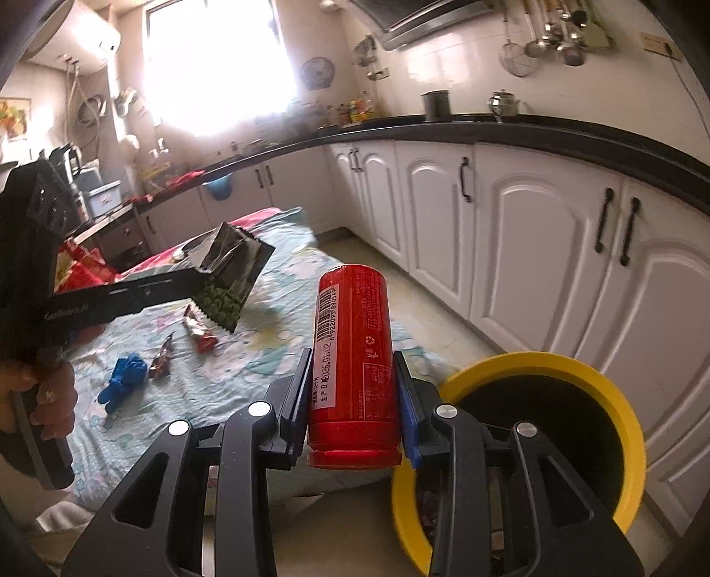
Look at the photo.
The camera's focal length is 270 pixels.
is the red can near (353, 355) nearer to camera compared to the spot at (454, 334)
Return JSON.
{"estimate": true}
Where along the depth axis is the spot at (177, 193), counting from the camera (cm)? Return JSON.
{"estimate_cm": 131.0}
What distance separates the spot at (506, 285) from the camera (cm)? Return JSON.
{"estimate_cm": 66.0}
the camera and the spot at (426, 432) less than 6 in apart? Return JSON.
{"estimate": true}
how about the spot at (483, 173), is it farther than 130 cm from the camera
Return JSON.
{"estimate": false}
